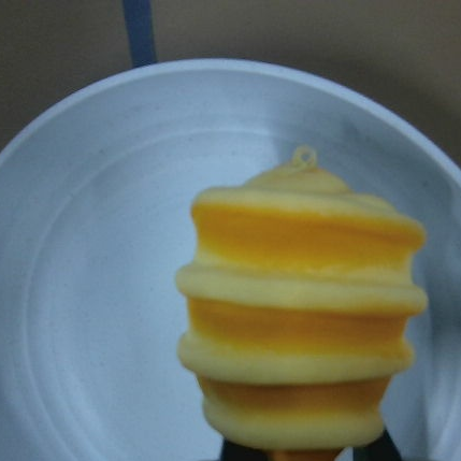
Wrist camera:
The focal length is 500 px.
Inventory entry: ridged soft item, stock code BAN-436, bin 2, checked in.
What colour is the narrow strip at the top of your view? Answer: Blue
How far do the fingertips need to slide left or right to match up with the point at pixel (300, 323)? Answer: Left: 0.004 metres.
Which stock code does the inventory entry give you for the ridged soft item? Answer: BAN-436
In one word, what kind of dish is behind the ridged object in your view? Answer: Plate
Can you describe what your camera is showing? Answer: A ridged yellow and orange object with a small loop on top is at my gripper, in front of a round, pale plate on a brown surface.
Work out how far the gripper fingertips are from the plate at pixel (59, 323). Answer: 0.103 metres.
